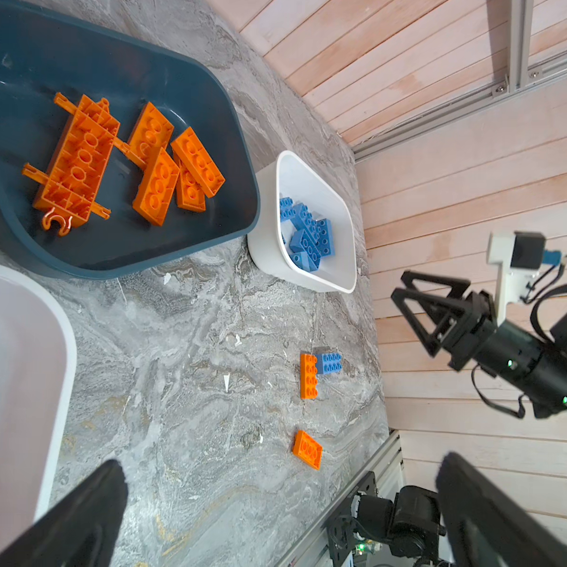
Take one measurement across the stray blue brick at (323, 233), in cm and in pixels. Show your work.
Real size: about 6.2 cm
Edges: (322, 219), (326, 255)
Apparent size = sqrt((326 - 322)^2 + (255 - 219)^2) = 36 px
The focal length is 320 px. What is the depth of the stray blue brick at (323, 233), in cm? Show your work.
Depth = focal length * real size / apparent size = 320 * 6.2 / 36 = 55.1 cm
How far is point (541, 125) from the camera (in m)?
0.695
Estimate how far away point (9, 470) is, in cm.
19.4
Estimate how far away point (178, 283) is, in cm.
33.9
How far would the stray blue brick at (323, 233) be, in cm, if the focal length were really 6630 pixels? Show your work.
Depth = focal length * real size / apparent size = 6630 * 6.2 / 36 = 1141.8 cm
